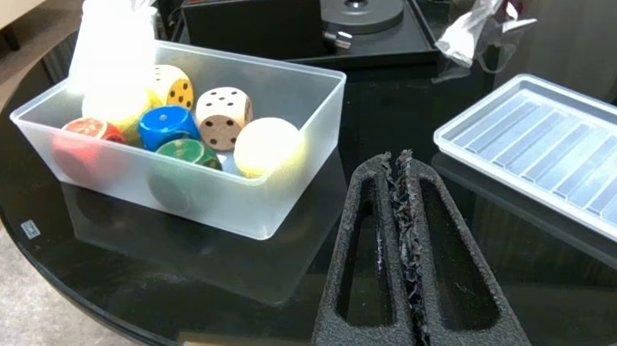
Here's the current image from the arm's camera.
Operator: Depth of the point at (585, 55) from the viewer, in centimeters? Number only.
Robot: 65.2
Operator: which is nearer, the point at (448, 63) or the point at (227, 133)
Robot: point at (227, 133)
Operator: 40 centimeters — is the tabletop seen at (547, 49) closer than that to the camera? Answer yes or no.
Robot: no
